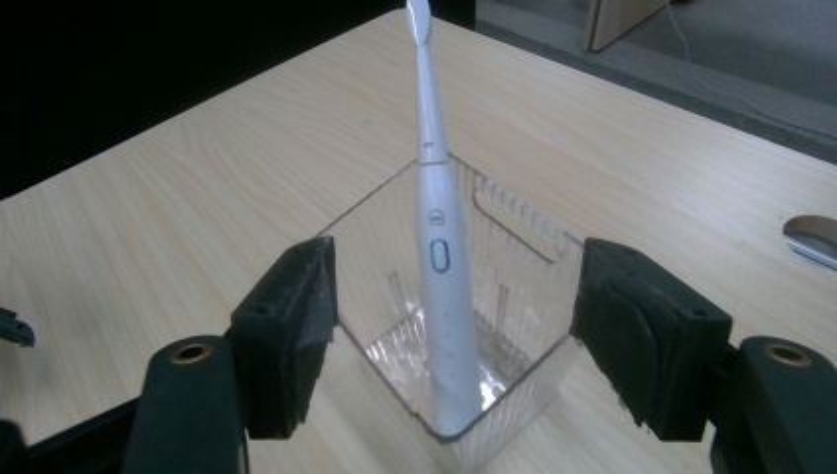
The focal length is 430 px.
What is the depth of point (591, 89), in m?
0.431
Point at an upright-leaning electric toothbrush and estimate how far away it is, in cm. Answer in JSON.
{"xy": [441, 226], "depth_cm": 20.0}
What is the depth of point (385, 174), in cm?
38.3
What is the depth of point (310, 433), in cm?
24.9
